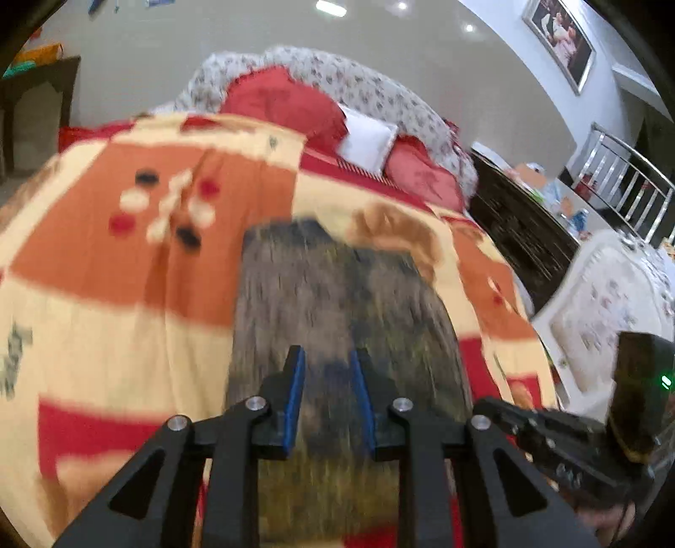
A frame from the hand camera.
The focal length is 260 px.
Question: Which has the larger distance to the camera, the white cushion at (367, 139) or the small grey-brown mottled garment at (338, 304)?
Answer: the white cushion

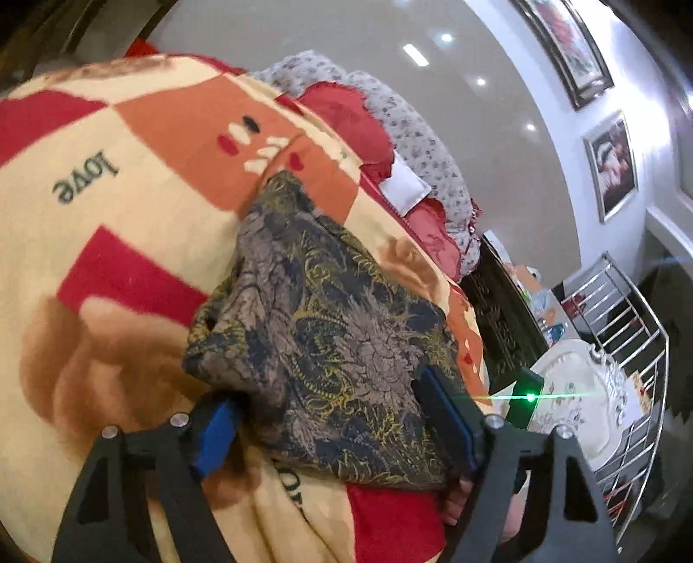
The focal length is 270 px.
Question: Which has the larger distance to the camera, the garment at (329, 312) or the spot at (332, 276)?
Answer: the spot at (332, 276)

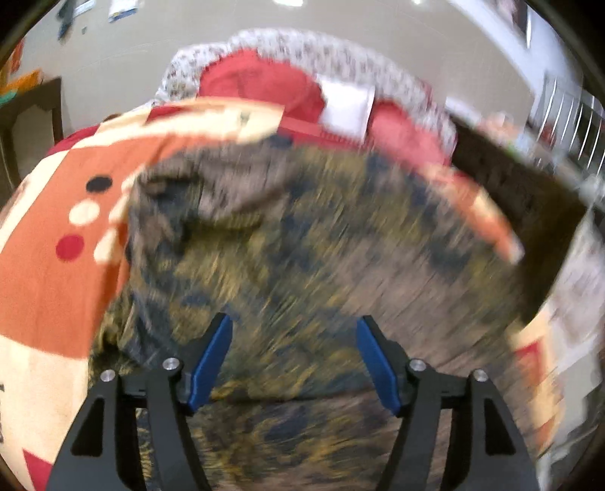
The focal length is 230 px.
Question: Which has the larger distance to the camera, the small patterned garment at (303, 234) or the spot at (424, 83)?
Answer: the spot at (424, 83)

